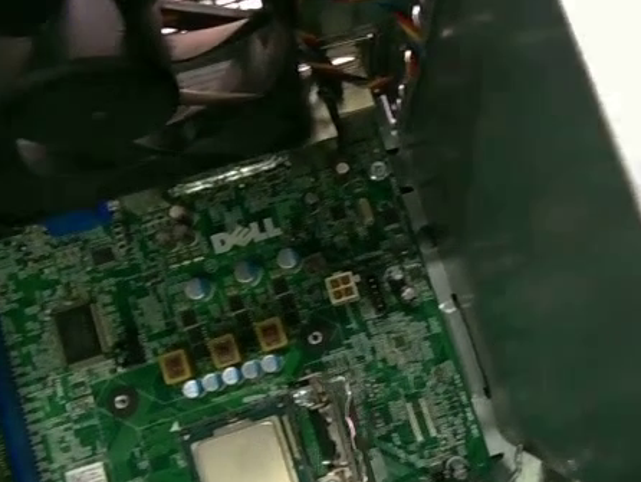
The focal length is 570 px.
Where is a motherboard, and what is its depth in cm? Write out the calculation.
Location: (220, 363)
Opposite edges: (7, 446), (444, 325)
Size in the image = √((444 − 7)² + (446 − 325)²) = 453 px
Physical size ≈ 16.3 cm
Distance = focal length × physical size ÷ size in the image = 570 × 16.3 ÷ 453 = 20.5 cm
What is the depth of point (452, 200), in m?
0.19
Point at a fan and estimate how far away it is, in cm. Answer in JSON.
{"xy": [85, 89], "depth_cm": 11.6}
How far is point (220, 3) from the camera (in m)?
0.15
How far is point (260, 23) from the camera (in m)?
0.13
